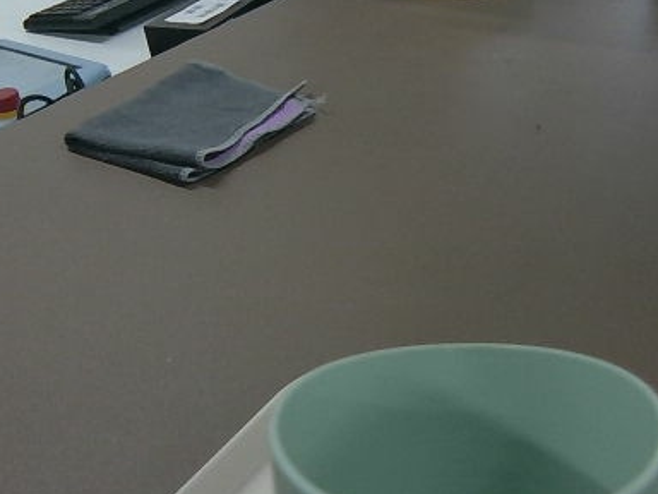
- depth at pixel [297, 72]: 62 cm
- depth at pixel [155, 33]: 85 cm
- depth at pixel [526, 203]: 43 cm
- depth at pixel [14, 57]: 94 cm
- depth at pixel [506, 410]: 18 cm
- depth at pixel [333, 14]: 72 cm
